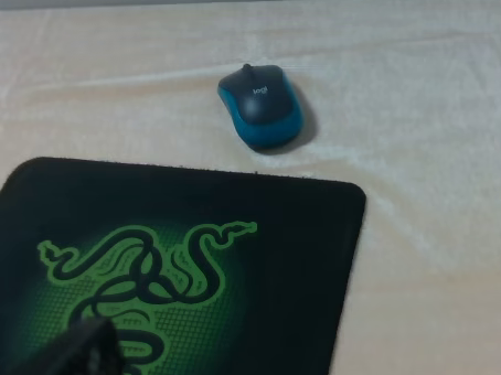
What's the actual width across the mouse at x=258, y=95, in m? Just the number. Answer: 0.054
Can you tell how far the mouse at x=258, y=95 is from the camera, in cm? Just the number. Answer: 51.1
